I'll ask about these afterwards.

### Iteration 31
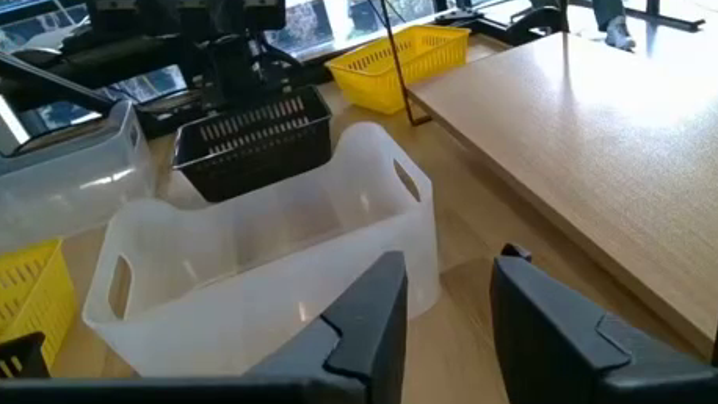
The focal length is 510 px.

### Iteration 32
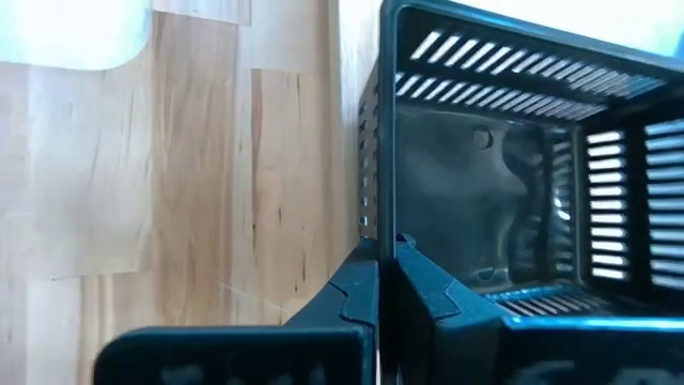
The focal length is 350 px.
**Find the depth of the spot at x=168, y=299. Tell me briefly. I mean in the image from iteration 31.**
392 millimetres from the camera.

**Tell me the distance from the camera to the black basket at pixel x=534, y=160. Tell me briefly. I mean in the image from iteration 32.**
210 millimetres or so.

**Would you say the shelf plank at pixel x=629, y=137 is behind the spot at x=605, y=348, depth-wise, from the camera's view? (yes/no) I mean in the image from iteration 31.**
yes

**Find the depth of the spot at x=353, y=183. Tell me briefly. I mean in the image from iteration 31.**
Maybe 421 millimetres.

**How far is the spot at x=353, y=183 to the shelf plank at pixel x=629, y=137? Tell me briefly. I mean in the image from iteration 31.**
Just about 216 millimetres.

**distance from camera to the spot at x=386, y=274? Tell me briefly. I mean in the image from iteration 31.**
Approximately 90 millimetres.

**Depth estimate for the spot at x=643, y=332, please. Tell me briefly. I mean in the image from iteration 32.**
About 34 millimetres from the camera.

